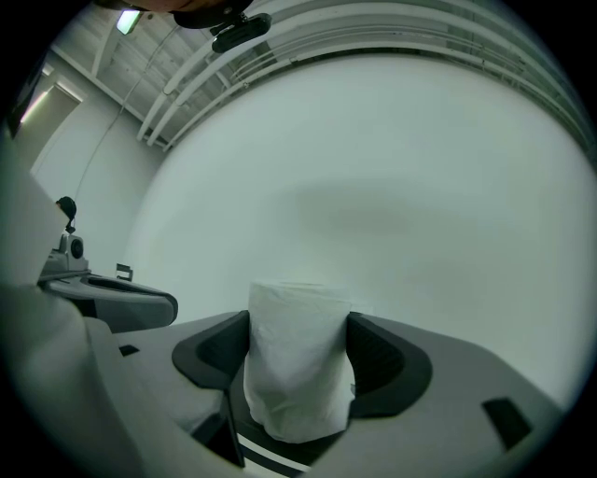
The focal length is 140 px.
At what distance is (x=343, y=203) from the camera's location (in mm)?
180

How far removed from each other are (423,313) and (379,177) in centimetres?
17.7

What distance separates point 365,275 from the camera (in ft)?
0.479

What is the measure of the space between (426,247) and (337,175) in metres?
0.154

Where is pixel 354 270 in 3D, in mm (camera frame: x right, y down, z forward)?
(63, 36, 151)

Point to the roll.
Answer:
[297,358]

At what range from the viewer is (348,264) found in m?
0.155

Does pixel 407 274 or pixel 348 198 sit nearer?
pixel 407 274

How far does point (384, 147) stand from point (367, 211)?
0.409ft

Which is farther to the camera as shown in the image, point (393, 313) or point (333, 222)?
point (333, 222)

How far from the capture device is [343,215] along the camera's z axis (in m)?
0.175

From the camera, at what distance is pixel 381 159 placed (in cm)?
18.0

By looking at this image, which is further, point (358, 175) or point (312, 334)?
point (358, 175)

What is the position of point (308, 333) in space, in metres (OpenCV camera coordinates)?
(0.006, 0.064, 0.085)

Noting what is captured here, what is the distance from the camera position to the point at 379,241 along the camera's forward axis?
151mm

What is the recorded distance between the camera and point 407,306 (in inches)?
4.71

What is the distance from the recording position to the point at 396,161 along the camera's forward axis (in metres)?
0.171

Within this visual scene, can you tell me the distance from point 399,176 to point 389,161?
0.108 feet
